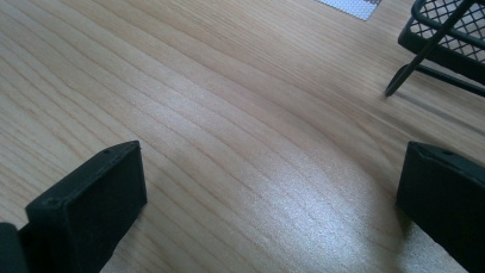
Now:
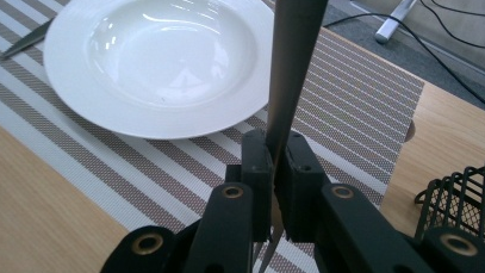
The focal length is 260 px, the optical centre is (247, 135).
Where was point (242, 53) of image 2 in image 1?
out of view
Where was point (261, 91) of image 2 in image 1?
out of view
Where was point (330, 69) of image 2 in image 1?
out of view
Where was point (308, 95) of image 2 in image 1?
out of view
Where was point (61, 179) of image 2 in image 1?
out of view
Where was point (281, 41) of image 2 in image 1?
moved
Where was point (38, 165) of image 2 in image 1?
out of view
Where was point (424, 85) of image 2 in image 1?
out of view
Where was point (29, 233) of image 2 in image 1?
out of view
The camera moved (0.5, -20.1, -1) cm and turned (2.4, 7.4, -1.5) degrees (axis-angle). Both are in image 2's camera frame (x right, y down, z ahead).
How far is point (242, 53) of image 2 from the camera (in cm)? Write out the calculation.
In image 1: out of view, so can't triangulate
Estimated depth ~ 26.2 cm
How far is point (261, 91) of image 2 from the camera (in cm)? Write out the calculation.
In image 1: out of view, so can't triangulate
Estimated depth ~ 21.8 cm
